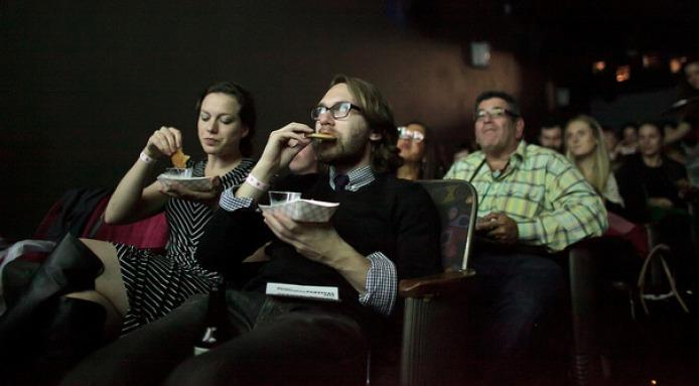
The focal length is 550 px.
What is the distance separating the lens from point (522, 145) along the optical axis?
2.37 meters

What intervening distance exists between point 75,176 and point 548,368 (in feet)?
5.98

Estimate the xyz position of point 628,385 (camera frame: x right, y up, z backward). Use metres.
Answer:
(1.14, -0.78, -2.23)

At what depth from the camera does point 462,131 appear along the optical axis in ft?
14.3

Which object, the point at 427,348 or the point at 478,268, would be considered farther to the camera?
the point at 478,268

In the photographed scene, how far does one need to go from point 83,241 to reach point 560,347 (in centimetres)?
168

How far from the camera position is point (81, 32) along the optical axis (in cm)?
179

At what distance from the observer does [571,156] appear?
3.31 meters

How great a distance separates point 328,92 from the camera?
5.41ft

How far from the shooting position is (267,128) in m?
2.05

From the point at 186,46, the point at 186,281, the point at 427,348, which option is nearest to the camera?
the point at 427,348

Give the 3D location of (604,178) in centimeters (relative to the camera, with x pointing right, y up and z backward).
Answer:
(149, 8, -320)

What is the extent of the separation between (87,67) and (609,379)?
2.33 meters

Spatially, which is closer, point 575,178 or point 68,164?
point 68,164

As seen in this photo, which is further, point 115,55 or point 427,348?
point 115,55

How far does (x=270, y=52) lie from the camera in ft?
6.93

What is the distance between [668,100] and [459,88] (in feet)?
8.92

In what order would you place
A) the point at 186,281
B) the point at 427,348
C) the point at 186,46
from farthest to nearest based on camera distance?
1. the point at 186,46
2. the point at 186,281
3. the point at 427,348

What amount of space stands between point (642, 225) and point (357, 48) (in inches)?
70.3

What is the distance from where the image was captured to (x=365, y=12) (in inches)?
99.7

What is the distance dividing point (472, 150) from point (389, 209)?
2697 mm

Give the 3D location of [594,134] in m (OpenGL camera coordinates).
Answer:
(1.45, 0.34, -3.24)

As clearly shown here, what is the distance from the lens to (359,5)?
2488 mm
